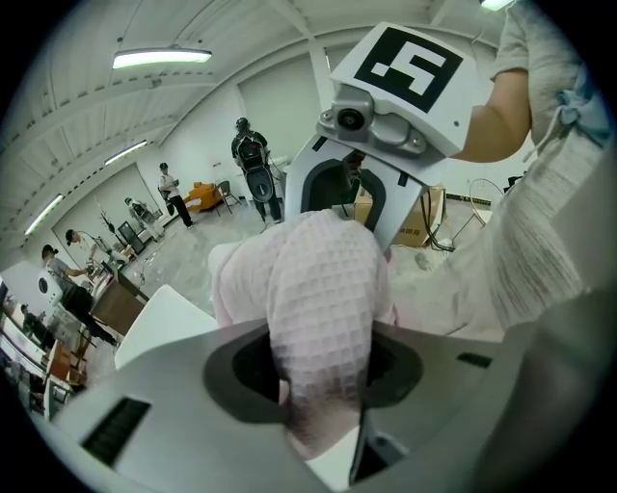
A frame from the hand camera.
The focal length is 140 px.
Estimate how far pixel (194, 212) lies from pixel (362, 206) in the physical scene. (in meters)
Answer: 5.28 m
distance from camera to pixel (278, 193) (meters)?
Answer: 2.68 m
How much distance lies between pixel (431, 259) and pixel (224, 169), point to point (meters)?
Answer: 4.42 m
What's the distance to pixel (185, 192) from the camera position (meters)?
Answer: 4.18 m
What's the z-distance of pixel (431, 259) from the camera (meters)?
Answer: 1.19 m
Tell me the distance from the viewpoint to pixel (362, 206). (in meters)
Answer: 1.31 m
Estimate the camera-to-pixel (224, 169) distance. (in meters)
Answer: 3.15 m
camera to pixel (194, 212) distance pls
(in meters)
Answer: 4.13 m
